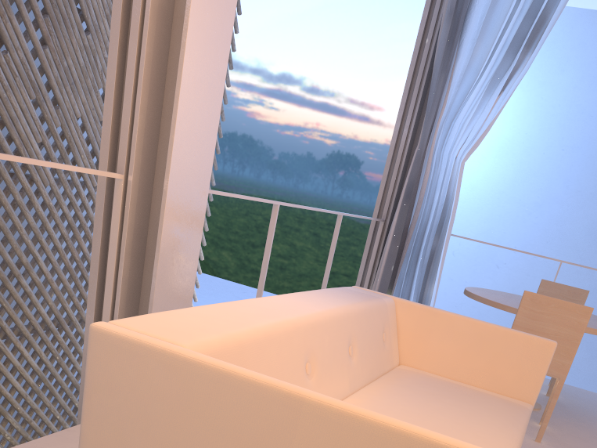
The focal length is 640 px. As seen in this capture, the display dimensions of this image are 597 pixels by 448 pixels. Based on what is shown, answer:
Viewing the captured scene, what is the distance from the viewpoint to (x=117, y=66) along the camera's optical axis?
134cm

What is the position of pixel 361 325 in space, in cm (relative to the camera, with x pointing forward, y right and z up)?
(130, 12, -19)

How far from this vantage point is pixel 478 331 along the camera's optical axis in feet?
4.91

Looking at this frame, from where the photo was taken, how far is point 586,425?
218 centimetres

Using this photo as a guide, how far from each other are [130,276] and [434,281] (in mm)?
1855

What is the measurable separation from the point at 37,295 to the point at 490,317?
6661 millimetres

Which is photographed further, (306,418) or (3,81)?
(3,81)

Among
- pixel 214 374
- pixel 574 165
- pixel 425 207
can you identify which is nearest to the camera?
pixel 214 374

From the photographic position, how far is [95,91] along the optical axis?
3.79 m

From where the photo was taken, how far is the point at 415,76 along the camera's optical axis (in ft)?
10.0

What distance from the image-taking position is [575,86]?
868cm

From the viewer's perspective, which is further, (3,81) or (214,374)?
(3,81)

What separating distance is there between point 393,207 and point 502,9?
0.79 m

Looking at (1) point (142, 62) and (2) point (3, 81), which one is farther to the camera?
(2) point (3, 81)

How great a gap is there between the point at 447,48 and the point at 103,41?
1856 mm

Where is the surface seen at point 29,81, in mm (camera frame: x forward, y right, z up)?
(3297, -1205, 587)

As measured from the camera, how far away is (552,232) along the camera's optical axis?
28.4 ft

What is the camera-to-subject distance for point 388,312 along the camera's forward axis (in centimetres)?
150

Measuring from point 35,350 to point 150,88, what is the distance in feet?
8.59

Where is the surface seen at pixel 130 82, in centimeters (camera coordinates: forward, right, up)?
(132, -30, 23)

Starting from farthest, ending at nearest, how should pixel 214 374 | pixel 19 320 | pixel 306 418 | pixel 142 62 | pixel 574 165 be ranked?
pixel 574 165 > pixel 19 320 > pixel 142 62 > pixel 214 374 > pixel 306 418

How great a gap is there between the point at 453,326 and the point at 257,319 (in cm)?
72

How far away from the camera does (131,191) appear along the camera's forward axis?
132cm
